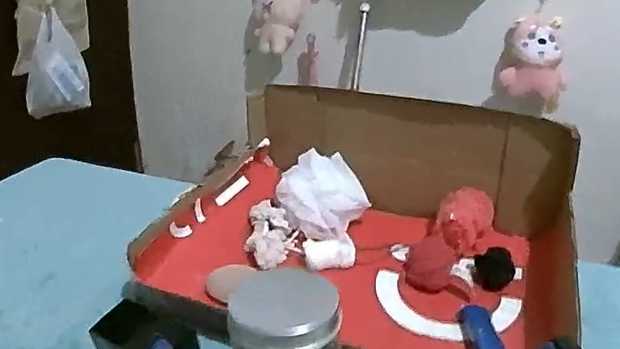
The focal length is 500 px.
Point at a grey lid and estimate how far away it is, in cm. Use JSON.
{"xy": [285, 307], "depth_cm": 23.6}
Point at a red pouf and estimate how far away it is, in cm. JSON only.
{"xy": [467, 214], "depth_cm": 48.9}
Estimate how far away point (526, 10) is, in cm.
122.9
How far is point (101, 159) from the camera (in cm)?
167.5
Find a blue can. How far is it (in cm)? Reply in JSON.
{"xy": [483, 337], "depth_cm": 37.1}
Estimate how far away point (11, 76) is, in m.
1.214
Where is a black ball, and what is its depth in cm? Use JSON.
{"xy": [495, 266], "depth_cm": 44.7}
